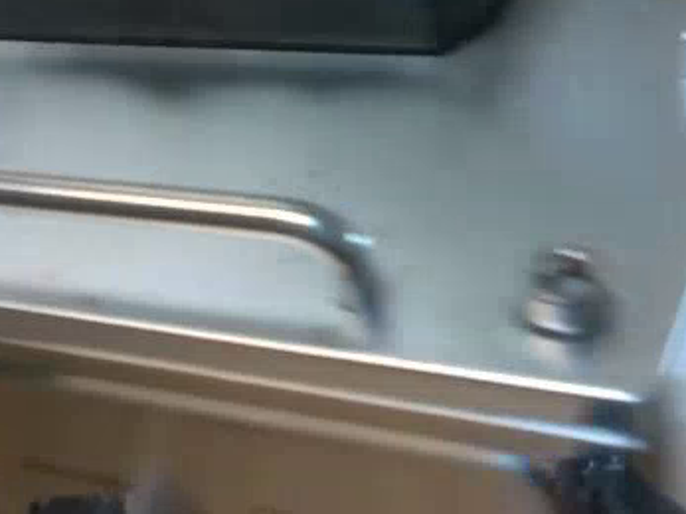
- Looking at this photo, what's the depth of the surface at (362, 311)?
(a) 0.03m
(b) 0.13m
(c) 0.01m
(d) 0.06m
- (b)
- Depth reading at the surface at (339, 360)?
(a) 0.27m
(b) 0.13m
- (b)
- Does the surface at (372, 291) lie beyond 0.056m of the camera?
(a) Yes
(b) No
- (a)
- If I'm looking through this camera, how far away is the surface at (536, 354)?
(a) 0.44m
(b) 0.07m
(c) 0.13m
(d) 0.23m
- (c)
